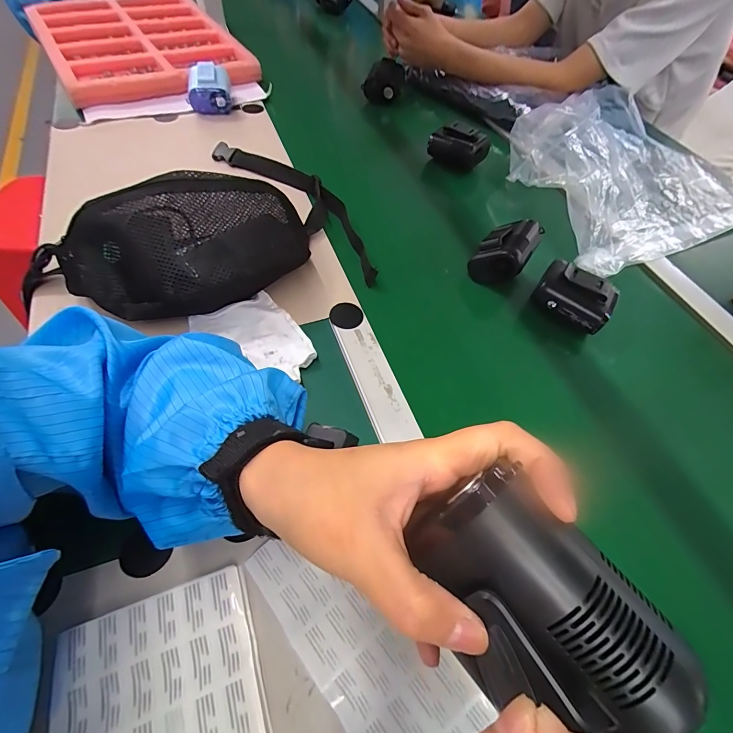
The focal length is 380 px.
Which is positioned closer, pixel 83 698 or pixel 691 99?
pixel 83 698

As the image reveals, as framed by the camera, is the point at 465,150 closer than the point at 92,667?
No

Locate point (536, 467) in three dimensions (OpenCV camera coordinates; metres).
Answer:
(0.058, 0.035, 0.130)

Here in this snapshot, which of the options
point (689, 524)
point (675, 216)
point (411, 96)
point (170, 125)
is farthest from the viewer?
point (411, 96)

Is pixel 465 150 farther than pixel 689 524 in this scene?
Yes

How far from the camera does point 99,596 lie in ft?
0.885

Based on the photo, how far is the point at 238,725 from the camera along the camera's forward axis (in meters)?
0.230

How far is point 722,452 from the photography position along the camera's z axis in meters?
0.458

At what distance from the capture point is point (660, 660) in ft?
0.339

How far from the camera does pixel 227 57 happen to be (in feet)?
2.677

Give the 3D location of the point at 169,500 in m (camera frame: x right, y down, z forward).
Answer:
(-0.113, 0.077, 0.217)

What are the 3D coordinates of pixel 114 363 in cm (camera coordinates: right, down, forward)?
(-16.6, -0.2, 24.8)

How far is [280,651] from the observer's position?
0.854 ft

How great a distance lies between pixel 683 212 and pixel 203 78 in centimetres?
83.0

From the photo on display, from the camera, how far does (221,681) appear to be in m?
0.241

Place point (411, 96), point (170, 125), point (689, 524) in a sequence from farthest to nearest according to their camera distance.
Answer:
point (411, 96) > point (170, 125) > point (689, 524)

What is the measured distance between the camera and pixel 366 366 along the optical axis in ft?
1.307

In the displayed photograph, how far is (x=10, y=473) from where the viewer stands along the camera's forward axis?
0.565 feet

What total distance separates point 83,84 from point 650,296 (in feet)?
3.188

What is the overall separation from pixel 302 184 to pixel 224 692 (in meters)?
0.568

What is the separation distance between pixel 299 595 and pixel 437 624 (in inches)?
7.68

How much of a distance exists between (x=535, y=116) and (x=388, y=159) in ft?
1.243
